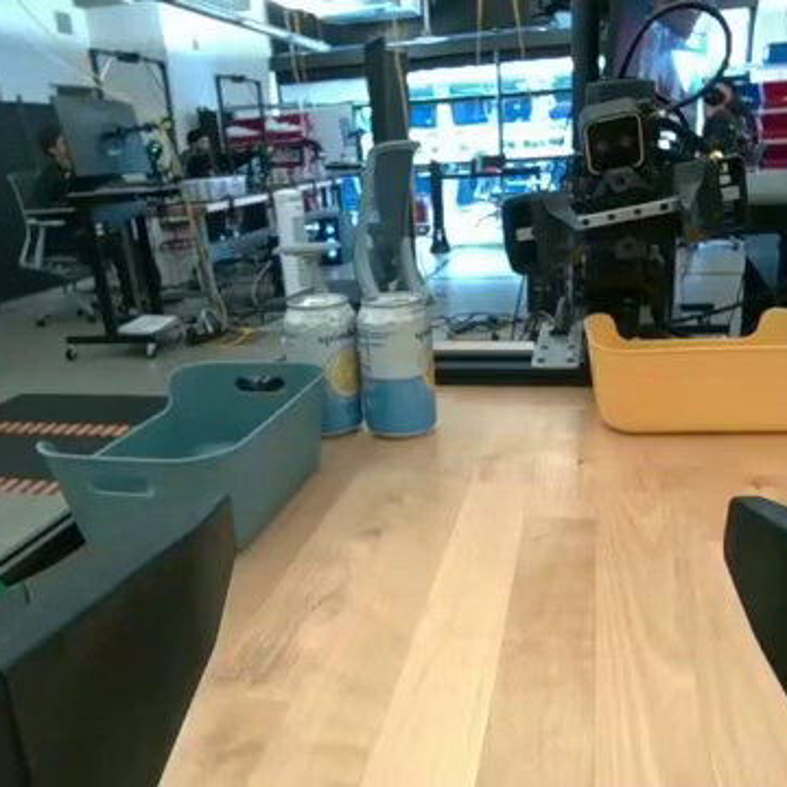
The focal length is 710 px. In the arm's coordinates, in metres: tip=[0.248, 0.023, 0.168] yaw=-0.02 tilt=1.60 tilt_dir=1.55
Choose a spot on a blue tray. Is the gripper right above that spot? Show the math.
Blue tray: pixel (254, 444)
Where the gripper would land: below the picture
Offset right in the picture ≈ -0.136 m
Offset up in the picture ≈ 0.325 m
Picture right, in the arm's axes = (cos(yaw), sin(yaw)) = (cos(-0.02), sin(-0.02)) = (1.000, -0.020)
Picture up, in the arm's axes = (-sin(yaw), cos(yaw)) = (0.020, 1.000)
Move = offset right × picture right + offset up × picture up = -0.136 × (1.000, -0.020) + 0.325 × (0.020, 1.000) = (-0.130, 0.328) m
Goal = tip + move = (0.248, 0.023) + (-0.130, 0.328) = (0.118, 0.351) m
Distance to move = √((-0.130)² + 0.328²) = 0.353 m
Lined up (within 0.02 m)? 0.353 ≥ 0.02, so no
